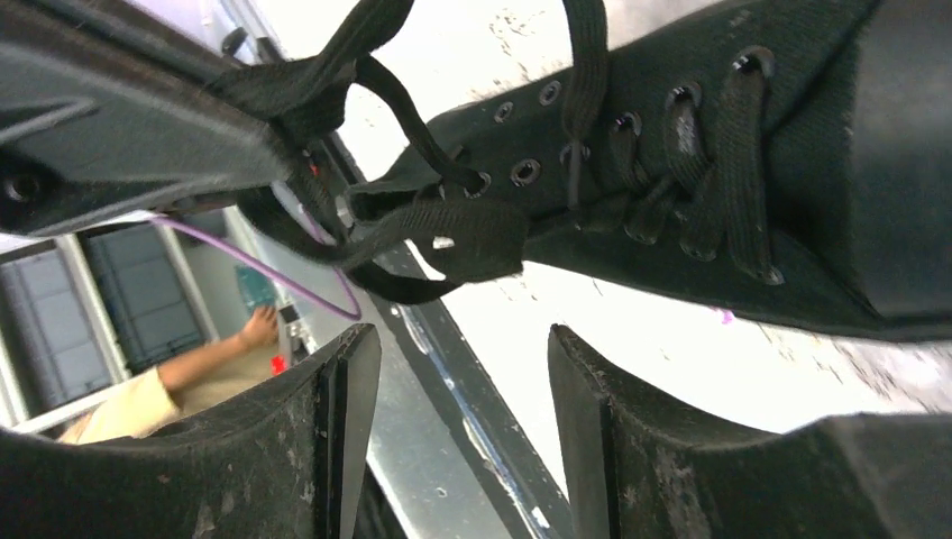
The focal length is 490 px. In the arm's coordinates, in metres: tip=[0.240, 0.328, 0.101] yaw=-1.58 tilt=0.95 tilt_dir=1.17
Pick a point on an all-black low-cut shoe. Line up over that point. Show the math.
All-black low-cut shoe: pixel (744, 190)
Going straight down, the gripper lands at: (643, 245)
Gap right in the picture ≈ 0.055 m
Gap up in the picture ≈ 0.055 m
Picture right, in the arm's axes = (cos(yaw), sin(yaw)) = (cos(-1.58), sin(-1.58)) = (-0.009, -1.000)
Picture up, in the arm's axes = (-sin(yaw), cos(yaw)) = (1.000, -0.009)
Move = gap right · picture right + gap up · picture up = 0.055 · (-0.009, -1.000) + 0.055 · (1.000, -0.009) = (0.055, -0.055) m
Goal = tip + move = (0.240, 0.328) + (0.055, -0.055) = (0.295, 0.273) m
Length of the move = √(0.055² + (-0.055)²) = 0.078 m
Already lined up (within 0.02 m)? 0.078 ≥ 0.02, so no
